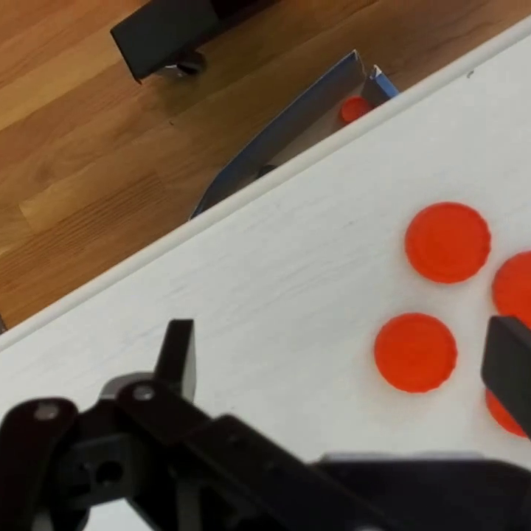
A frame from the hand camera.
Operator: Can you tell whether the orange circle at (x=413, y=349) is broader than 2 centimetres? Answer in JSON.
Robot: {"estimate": true}
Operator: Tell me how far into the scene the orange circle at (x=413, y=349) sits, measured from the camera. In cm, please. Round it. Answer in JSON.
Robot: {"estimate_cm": 21}
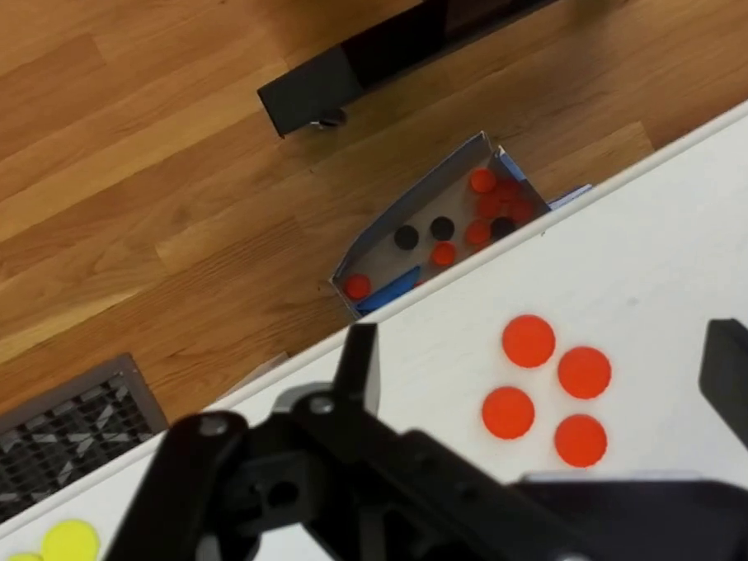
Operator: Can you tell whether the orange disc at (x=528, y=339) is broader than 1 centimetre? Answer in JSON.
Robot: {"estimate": true}
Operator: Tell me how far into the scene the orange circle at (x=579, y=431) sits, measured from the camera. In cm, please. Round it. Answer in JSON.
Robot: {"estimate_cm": 37}
